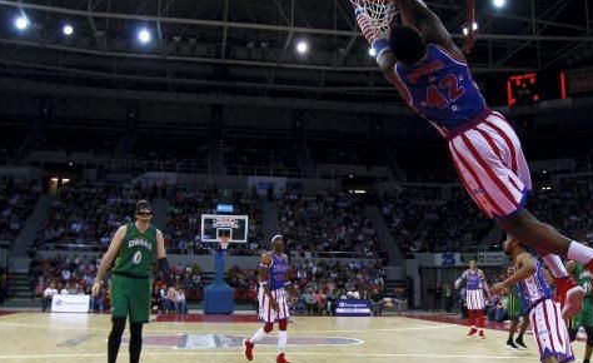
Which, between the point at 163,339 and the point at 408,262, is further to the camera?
the point at 408,262

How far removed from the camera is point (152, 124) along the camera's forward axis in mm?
38503

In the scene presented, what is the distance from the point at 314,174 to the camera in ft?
122

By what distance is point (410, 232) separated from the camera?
3466 centimetres

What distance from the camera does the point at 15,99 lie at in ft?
123

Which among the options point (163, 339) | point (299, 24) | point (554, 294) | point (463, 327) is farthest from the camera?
point (299, 24)

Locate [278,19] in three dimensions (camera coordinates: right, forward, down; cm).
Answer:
(-75, 2774, -702)

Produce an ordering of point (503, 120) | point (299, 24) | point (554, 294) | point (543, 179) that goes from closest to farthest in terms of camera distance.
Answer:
1. point (503, 120)
2. point (554, 294)
3. point (299, 24)
4. point (543, 179)

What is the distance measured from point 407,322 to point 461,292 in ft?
25.0

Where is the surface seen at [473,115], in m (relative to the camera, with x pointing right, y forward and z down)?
(1.21, 4.23, -0.45)

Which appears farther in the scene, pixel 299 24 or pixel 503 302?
pixel 299 24

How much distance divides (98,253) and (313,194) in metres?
11.7

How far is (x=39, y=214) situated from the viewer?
1309 inches

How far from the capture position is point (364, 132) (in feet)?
130

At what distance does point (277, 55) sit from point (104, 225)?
38.8ft

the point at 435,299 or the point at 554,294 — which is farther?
the point at 435,299

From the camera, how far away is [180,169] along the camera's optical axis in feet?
119

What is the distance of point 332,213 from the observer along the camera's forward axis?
113 feet

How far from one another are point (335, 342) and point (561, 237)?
33.0ft

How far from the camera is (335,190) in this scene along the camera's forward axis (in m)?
36.2

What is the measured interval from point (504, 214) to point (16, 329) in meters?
14.5

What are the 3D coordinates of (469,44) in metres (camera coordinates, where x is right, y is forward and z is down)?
(1.47, 5.28, -1.16)

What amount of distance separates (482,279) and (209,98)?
2319cm
